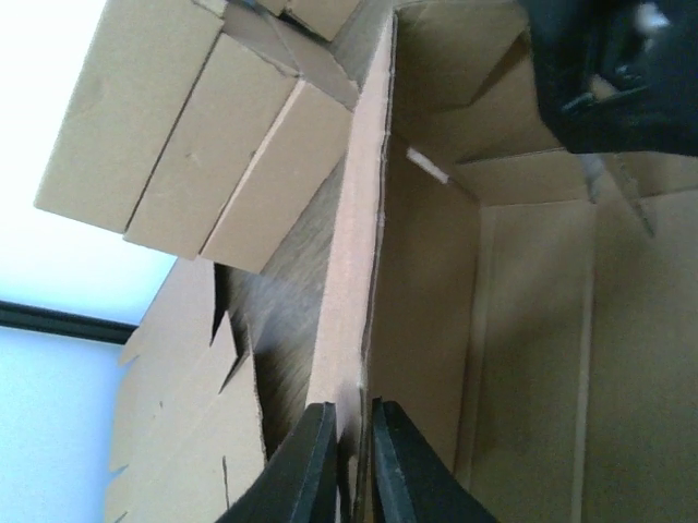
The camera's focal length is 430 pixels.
Q1. Depth estimate for the paper box @ (436, 327), please.
A1. about 178 mm

Q2. Let me know the depth of the spot at (199, 359).
A2. about 467 mm

Q3. From where the camera is, is the spot at (47, 388) the more distant one compared to the spot at (264, 168)?
A3. yes

